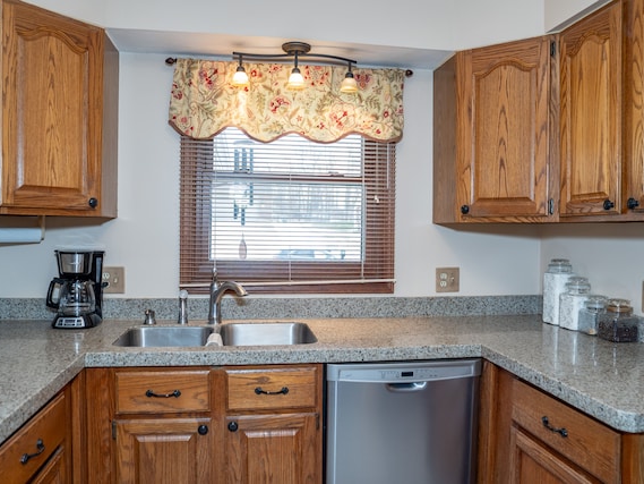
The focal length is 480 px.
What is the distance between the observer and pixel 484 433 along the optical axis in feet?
5.49

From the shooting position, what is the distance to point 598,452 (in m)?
1.17

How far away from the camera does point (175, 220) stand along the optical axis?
213 centimetres

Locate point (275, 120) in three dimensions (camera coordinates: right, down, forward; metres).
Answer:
(-0.20, -0.53, 2.12)

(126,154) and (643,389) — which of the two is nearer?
(643,389)

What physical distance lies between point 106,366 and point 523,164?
166 cm

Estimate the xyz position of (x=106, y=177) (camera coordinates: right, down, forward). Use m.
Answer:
(-0.86, -0.26, 1.92)

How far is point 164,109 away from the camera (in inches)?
83.1

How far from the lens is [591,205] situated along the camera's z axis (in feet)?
5.39

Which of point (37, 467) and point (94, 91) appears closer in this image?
point (37, 467)

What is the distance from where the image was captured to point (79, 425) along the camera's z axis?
150cm

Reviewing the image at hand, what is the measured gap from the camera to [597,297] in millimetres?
1918

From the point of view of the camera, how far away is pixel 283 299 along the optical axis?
2159 millimetres

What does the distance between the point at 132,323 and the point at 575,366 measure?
1641 millimetres

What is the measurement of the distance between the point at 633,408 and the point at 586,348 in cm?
58

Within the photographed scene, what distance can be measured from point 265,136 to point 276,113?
112 mm

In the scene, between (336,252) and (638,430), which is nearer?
(638,430)

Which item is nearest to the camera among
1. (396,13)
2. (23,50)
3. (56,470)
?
(56,470)

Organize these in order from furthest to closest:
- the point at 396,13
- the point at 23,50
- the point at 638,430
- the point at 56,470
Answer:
the point at 396,13 → the point at 23,50 → the point at 56,470 → the point at 638,430

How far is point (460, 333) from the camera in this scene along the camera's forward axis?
1872 mm

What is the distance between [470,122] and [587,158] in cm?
48

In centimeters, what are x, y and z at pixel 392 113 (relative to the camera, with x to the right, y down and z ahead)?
(32, -58, 221)

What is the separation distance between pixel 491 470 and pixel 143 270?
1576 millimetres
